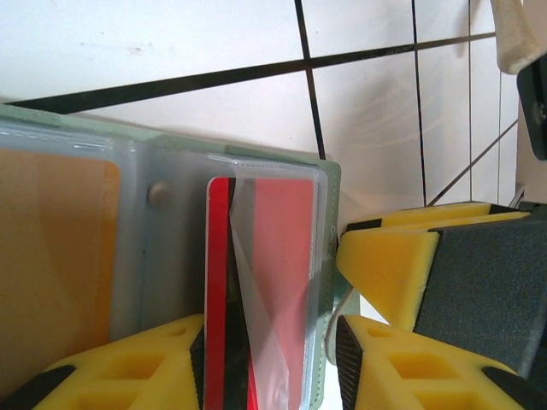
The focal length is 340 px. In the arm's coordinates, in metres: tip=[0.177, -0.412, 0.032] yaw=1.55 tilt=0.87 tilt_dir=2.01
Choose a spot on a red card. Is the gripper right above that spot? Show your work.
Red card: pixel (285, 272)
Going straight down, the gripper lands at: (263, 324)
Offset right in the image ≈ 0.013 m
Offset up in the image ≈ 0.011 m
Image right, in the arm's axes = (cos(yaw), sin(yaw)) = (cos(1.55), sin(1.55)) = (0.021, 1.000)
Image up, in the arm's axes = (-sin(yaw), cos(yaw)) = (-1.000, 0.021)
Move = offset right × image right + offset up × image up = 0.013 × (0.021, 1.000) + 0.011 × (-1.000, 0.021) = (-0.011, 0.013) m
Goal = tip + move = (0.177, -0.412) + (-0.011, 0.013) = (0.166, -0.399) m
Distance to move = √((-0.011)² + 0.013²) = 0.017 m
Lined up (within 0.02 m)? 0.017 < 0.02, so yes
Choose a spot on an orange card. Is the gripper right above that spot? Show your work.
Orange card: pixel (52, 257)
Going straight down, the gripper lands at: (263, 324)
Offset right in the image ≈ -0.048 m
Offset up in the image ≈ 0.025 m
Image right, in the arm's axes = (cos(yaw), sin(yaw)) = (cos(1.55), sin(1.55)) = (0.021, 1.000)
Image up, in the arm's axes = (-sin(yaw), cos(yaw)) = (-1.000, 0.021)
Move = offset right × image right + offset up × image up = -0.048 × (0.021, 1.000) + 0.025 × (-1.000, 0.021) = (-0.026, -0.047) m
Goal = tip + move = (0.177, -0.412) + (-0.026, -0.047) = (0.151, -0.459) m
Distance to move = √((-0.026)² + (-0.047)²) = 0.054 m
Lined up (within 0.02 m)? 0.054 ≥ 0.02, so no
